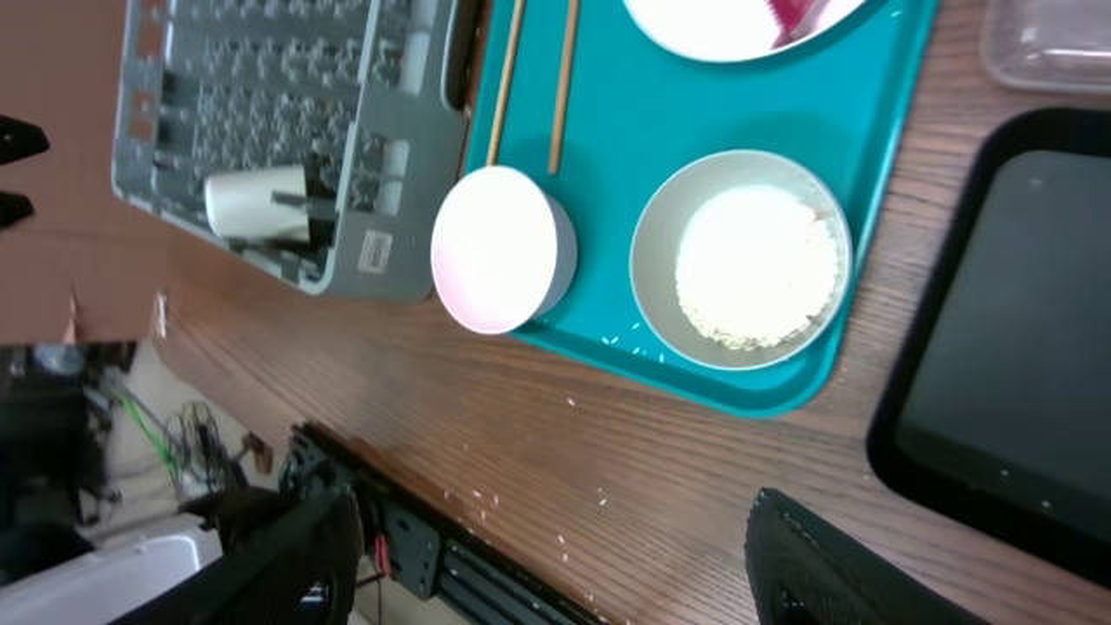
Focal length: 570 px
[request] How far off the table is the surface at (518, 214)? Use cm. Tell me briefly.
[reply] Its height is 2.9 cm.
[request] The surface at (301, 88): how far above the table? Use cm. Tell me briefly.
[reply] Its height is 1.9 cm.
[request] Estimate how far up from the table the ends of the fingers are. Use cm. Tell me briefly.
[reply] The drop is 27.4 cm.
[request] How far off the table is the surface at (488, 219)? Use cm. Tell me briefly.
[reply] Its height is 3.6 cm.
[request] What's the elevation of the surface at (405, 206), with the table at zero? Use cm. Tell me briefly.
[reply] It's 4.5 cm up.
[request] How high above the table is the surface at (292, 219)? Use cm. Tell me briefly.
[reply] It's 6.4 cm up.
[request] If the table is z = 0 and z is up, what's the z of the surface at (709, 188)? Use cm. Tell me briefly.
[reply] It's 2.1 cm up.
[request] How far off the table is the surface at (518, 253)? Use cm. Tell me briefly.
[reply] Its height is 2.1 cm.
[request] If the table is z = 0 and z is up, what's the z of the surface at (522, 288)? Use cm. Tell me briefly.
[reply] Its height is 1.8 cm.
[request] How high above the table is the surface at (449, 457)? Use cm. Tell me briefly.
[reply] It's 0.0 cm up.
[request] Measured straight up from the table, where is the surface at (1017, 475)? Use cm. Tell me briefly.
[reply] Its height is 0.0 cm.
